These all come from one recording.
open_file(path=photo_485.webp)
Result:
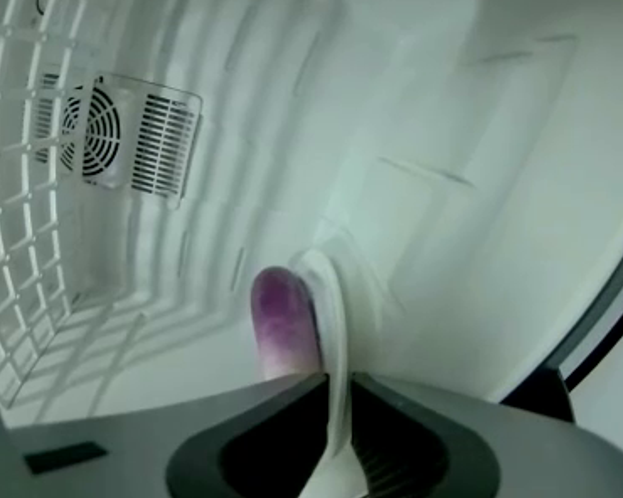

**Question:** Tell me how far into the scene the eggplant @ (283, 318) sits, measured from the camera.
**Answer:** 17.0 centimeters

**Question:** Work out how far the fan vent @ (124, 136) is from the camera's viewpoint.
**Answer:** 19.5 centimeters

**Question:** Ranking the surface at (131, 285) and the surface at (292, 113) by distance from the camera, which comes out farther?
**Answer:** the surface at (131, 285)

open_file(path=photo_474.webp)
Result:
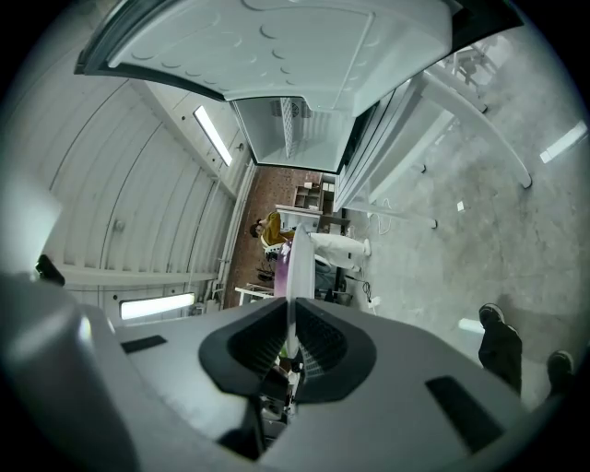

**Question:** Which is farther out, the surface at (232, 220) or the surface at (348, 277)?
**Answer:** the surface at (232, 220)

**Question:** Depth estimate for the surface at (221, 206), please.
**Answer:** 300.5 centimeters

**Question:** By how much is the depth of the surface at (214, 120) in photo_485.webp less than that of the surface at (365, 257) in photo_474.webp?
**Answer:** 167.6 centimeters

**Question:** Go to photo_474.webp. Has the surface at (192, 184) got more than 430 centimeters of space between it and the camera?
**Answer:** no

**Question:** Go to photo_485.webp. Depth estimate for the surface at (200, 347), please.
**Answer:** 25.4 centimeters

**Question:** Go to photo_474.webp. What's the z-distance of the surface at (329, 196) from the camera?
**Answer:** 320.8 centimeters

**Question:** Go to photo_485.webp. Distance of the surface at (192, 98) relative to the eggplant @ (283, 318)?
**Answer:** 19.5 centimeters

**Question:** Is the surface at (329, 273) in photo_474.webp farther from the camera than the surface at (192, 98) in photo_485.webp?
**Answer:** yes

